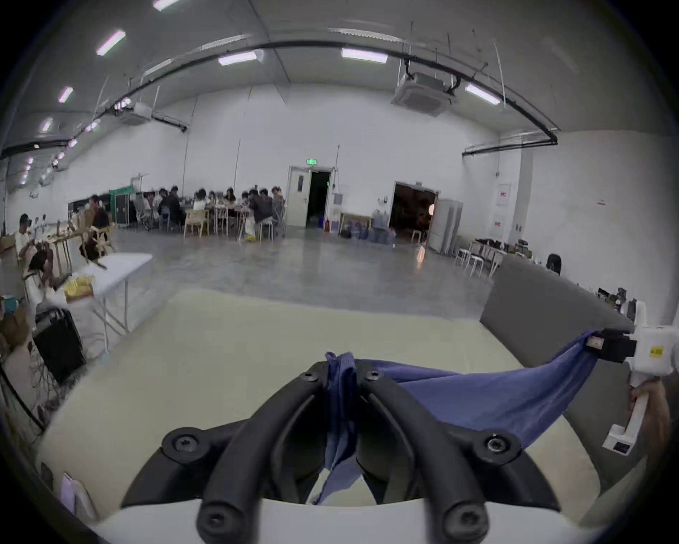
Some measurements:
Pixel (455, 192) is further than pixel (181, 273) by how much in m? Answer in a sentence.
The camera's distance to pixel (455, 192) is greater than its distance to pixel (181, 273) by 3.95m.
Looking at this photo, what's the depth of pixel (181, 171) in m? Answer in a sentence.
The camera sees pixel (181, 171) at a depth of 5.72m.
Pixel (260, 327): less than 2m from camera? (Y/N)
Y.
At what distance from the camera does pixel (368, 159) appear in m? Answer in a sentence.
From the lens, pixel (368, 159) is about 5.97m away.
